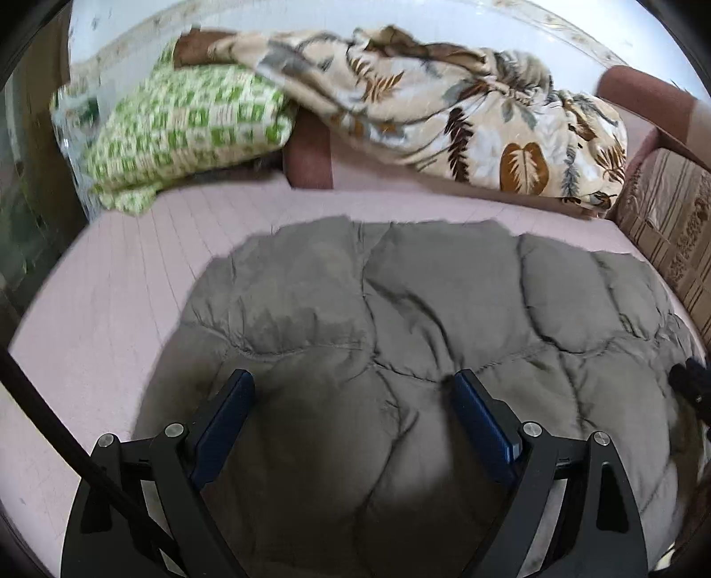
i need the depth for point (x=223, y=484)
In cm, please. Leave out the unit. 8.1
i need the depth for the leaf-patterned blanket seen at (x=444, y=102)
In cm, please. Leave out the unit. 38.0
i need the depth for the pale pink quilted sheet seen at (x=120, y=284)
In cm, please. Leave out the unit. 28.2
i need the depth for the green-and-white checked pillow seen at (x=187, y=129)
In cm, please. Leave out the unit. 32.7
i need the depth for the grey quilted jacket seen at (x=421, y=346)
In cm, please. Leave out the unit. 11.6
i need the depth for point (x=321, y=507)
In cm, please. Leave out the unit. 7.6
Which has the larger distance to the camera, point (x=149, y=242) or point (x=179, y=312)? point (x=149, y=242)
